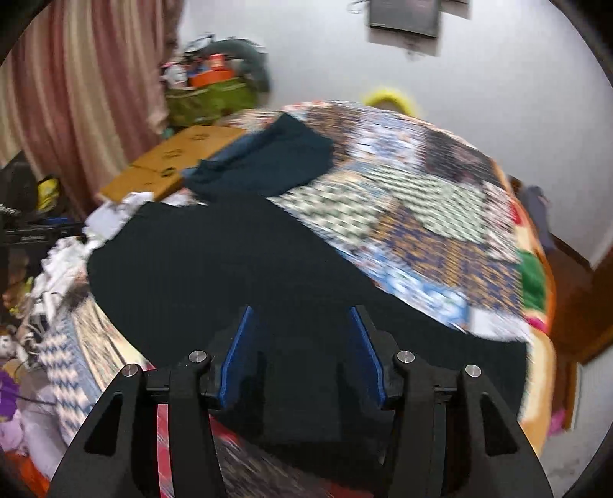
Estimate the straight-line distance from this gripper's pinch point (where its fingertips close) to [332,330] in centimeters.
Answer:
7.3

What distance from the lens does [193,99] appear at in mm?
1248

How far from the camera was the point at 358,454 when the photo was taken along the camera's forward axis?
0.378 feet

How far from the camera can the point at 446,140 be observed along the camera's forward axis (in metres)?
0.536

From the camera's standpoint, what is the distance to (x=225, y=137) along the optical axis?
0.751 m

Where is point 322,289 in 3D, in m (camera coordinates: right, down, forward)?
(0.021, 0.033, 0.225)

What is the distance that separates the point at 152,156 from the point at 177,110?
41.42 inches

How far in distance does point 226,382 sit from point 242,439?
105 millimetres

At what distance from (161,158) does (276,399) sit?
2.747 feet

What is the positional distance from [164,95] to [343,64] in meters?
1.342

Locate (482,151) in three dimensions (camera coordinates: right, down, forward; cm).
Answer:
(112.4, -63.1, 103.0)

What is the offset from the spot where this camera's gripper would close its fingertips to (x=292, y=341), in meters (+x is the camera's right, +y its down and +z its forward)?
(-0.007, 0.034, 0.053)

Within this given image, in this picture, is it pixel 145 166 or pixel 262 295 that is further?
pixel 145 166

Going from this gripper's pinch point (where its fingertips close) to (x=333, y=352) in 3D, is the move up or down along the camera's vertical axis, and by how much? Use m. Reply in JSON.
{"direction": "down", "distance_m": 0.041}

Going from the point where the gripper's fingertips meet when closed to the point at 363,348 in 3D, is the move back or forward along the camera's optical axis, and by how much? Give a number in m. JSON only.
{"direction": "back", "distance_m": 0.044}

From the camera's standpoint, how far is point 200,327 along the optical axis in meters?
0.186

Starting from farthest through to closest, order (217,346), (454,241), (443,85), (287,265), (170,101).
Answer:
(170,101) → (443,85) → (454,241) → (287,265) → (217,346)

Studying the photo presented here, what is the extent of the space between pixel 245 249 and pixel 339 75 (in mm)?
1479

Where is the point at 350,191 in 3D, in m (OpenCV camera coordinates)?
(0.080, -0.098, 0.359)

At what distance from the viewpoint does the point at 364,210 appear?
351mm

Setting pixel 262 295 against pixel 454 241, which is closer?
pixel 262 295

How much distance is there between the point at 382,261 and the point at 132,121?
179.7cm

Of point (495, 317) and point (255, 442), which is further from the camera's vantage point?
point (495, 317)

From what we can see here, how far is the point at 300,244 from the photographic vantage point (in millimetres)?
269

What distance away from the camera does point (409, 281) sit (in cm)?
29.2

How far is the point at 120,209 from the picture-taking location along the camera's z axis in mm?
464

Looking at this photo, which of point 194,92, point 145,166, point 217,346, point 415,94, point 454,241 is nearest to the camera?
point 217,346
